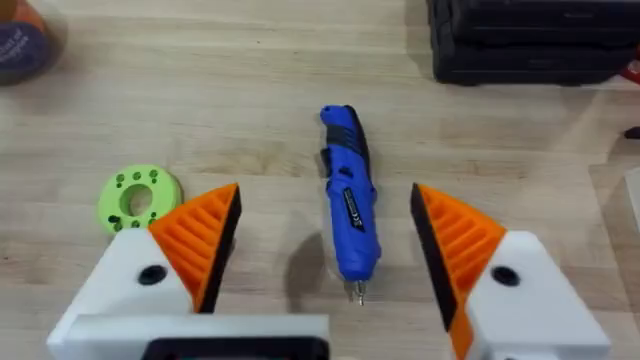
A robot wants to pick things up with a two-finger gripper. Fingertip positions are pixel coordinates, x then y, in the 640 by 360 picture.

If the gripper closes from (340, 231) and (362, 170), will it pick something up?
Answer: No

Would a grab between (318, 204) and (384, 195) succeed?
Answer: Yes

